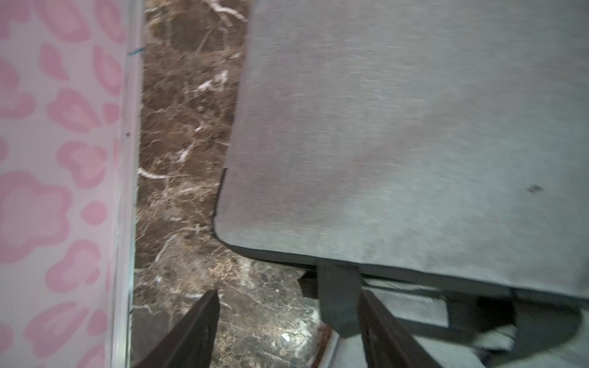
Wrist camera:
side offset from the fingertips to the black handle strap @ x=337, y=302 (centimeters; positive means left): -3.8
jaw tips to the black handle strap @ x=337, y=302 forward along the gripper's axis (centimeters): 4.0
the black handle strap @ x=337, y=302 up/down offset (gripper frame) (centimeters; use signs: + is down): +5.9
